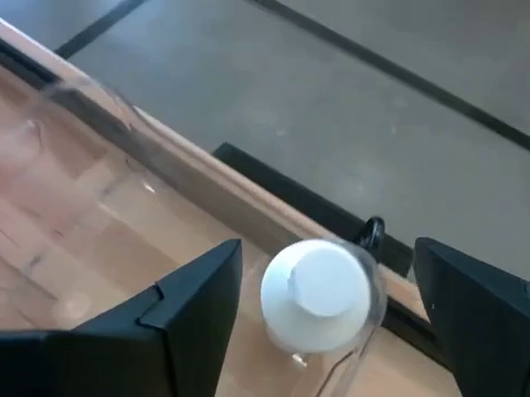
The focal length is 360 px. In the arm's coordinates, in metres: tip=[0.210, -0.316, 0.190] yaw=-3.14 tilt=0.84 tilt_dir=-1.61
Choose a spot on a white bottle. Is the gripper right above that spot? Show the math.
White bottle: pixel (316, 292)
Where the gripper would land: (328, 278)
Error right in the picture ≈ -0.004 m
Error up in the picture ≈ -0.005 m
Picture right, in the arm's axes = (cos(yaw), sin(yaw)) = (cos(-3.14), sin(-3.14)) = (-1.000, -0.002)
Picture up, in the arm's axes = (-sin(yaw), cos(yaw)) = (0.002, -1.000)
Move = error right × picture right + error up × picture up = -0.004 × (-1.000, -0.002) + (-0.005) × (0.002, -1.000) = (0.004, 0.005) m
Target = tip + move = (0.210, -0.316) + (0.004, 0.005) = (0.214, -0.311) m
Length of the move = √(0.004² + 0.005²) = 0.006 m
Lined up (within 0.02 m)? 0.006 < 0.02, so yes
